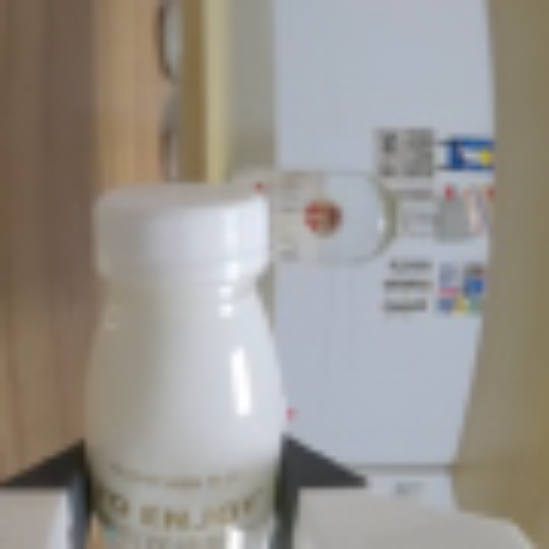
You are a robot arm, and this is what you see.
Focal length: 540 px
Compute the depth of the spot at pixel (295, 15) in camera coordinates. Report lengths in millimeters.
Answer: 1877 mm
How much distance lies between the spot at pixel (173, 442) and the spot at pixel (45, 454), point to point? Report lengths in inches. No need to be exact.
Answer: 13 in
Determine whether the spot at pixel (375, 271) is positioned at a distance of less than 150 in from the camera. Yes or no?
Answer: Yes
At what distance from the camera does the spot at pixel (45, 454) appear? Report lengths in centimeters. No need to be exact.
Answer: 38 cm
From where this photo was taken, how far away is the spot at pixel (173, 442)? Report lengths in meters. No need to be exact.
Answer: 0.10 m
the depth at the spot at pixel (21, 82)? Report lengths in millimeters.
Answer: 309 mm
